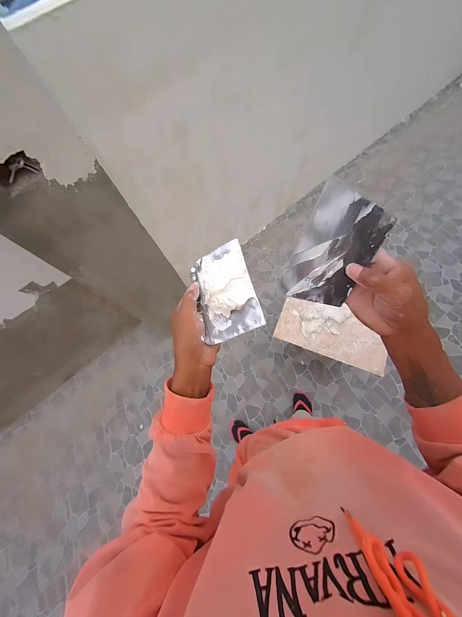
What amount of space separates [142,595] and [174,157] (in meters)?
1.22

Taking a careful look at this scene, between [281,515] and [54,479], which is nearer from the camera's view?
[281,515]

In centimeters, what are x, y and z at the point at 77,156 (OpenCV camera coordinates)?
(-39.5, -39.1, 56.3)

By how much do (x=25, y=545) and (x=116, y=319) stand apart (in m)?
1.13

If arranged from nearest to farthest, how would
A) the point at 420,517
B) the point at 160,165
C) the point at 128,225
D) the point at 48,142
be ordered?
the point at 420,517, the point at 48,142, the point at 128,225, the point at 160,165

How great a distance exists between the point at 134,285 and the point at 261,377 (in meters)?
0.89

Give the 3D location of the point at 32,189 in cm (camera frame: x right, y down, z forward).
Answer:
(-50.7, -30.2, 55.7)

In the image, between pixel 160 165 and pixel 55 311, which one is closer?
pixel 160 165

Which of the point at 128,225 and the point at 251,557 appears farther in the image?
the point at 128,225

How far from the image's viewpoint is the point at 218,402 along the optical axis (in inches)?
51.05

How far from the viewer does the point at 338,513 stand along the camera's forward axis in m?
0.25

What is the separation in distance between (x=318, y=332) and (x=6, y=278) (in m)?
1.32

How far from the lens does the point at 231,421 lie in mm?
1249

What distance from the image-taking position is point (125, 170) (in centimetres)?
84.3

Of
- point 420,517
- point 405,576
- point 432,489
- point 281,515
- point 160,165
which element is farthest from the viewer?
point 160,165

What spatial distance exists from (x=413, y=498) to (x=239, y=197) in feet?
5.26

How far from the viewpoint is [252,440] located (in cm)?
47.5

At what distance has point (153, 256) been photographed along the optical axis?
91.0 centimetres

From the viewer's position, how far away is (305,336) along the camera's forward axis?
1041 millimetres

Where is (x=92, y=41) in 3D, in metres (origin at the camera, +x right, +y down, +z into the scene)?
(-0.383, -0.734, 0.600)

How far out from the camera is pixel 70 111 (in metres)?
0.64

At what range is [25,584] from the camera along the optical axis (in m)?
1.00

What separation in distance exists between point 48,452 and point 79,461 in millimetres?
172
